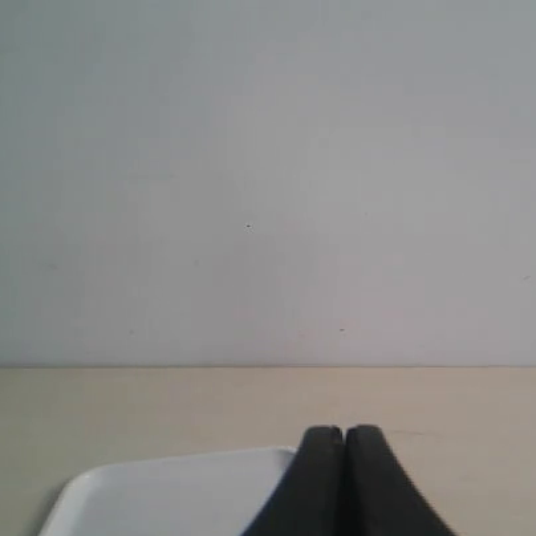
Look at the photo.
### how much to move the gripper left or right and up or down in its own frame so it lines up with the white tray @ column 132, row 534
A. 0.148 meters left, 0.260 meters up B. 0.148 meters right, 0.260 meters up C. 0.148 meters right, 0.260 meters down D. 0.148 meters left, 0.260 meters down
D. 0.148 meters left, 0.260 meters down

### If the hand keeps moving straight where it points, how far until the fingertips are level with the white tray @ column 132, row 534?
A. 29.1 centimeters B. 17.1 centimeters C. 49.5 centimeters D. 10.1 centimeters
A. 29.1 centimeters

